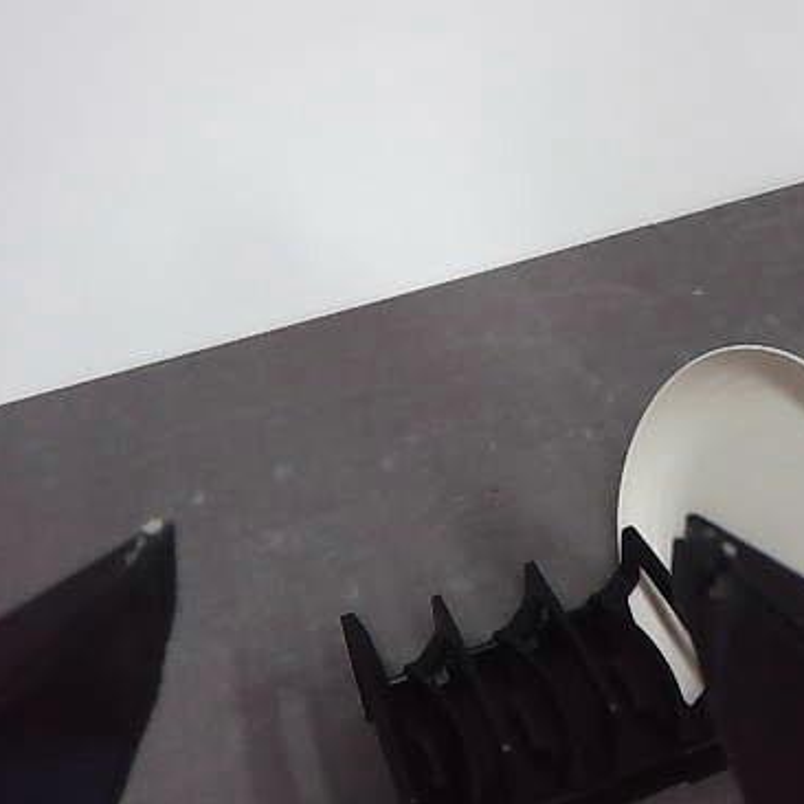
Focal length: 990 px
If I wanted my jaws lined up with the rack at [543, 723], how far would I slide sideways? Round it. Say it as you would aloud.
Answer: Right by six centimetres
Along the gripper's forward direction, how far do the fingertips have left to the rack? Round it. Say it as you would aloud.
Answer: Thirty-two centimetres
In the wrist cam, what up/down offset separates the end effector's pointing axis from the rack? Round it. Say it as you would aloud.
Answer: Down by thirty-one centimetres
